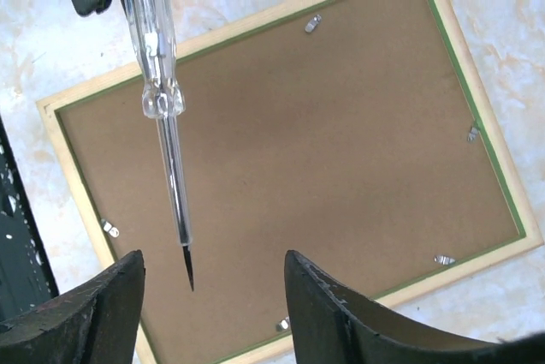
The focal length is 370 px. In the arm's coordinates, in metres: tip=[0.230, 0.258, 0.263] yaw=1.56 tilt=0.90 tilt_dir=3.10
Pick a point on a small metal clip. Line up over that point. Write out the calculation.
Small metal clip: at (313, 23)
Where the gripper would land: (210, 233)
Error right in the image ≈ 0.108 m
Error up in the image ≈ 0.220 m
Image right, in the arm's axes = (cos(yaw), sin(yaw)) = (cos(1.56), sin(1.56)) = (0.011, 1.000)
Image up, in the arm's axes = (-sin(yaw), cos(yaw)) = (-1.000, 0.011)
Move = error right * image right + error up * image up = 0.108 * (0.011, 1.000) + 0.220 * (-1.000, 0.011) = (-0.219, 0.110) m
Target = tip + move = (0.230, 0.258) + (-0.219, 0.110) = (0.011, 0.368) m
Distance to move = sqrt((-0.219)^2 + 0.110^2) = 0.245 m
Lined up to begin with (within 0.02 m)? 0.245 >= 0.02, so no
